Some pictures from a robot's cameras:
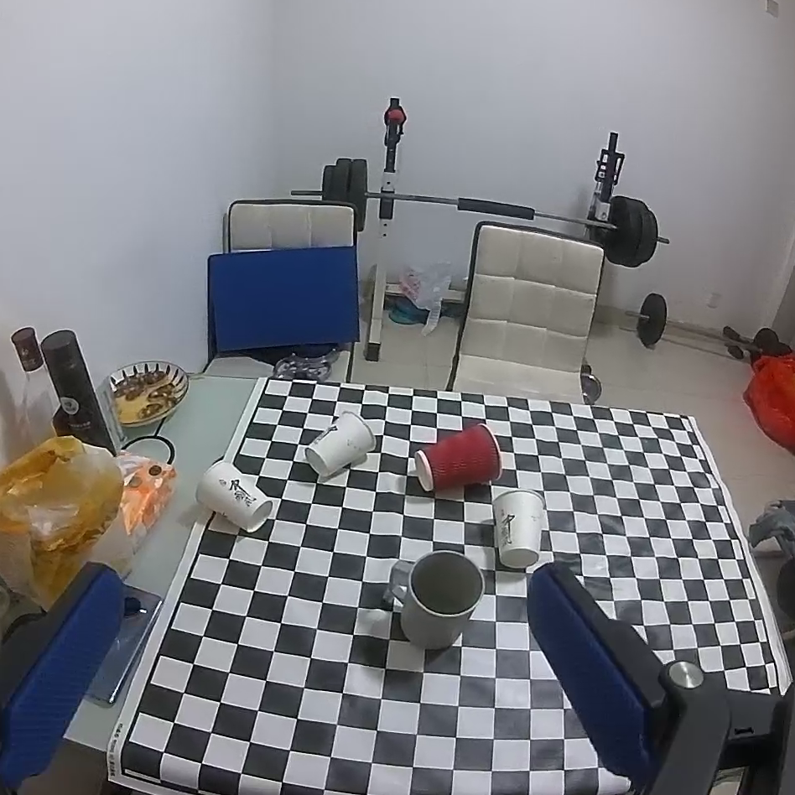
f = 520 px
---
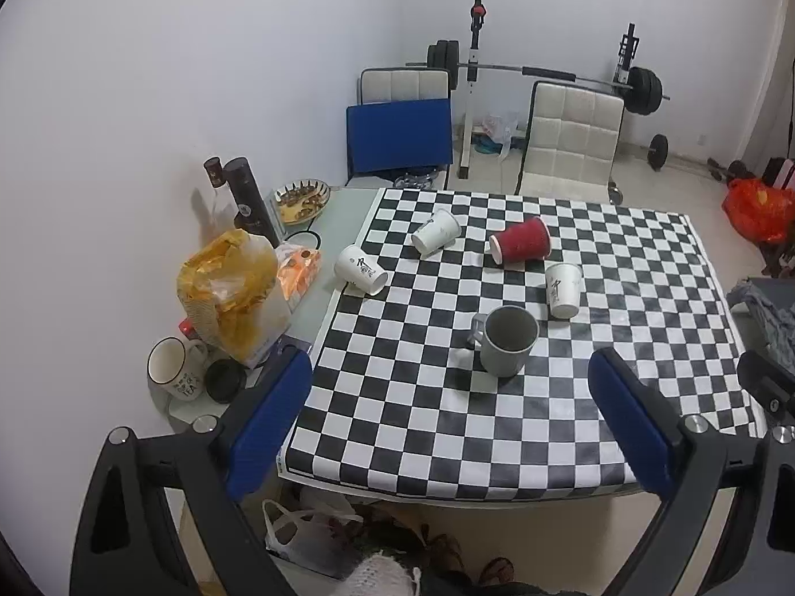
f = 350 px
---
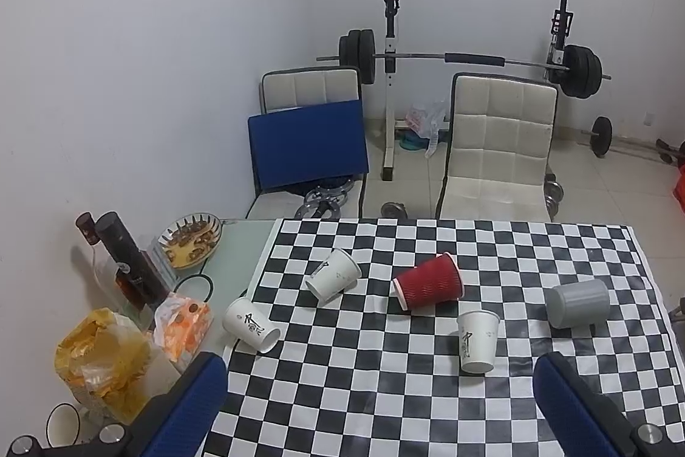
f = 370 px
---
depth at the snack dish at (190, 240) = 32 inches
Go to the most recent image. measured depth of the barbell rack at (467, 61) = 74 inches
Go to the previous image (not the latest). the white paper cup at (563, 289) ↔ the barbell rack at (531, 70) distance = 71 inches
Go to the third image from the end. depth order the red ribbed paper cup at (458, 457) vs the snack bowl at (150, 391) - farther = the snack bowl
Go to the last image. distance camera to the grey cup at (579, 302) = 23 inches
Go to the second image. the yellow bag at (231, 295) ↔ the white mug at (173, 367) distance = 11 inches
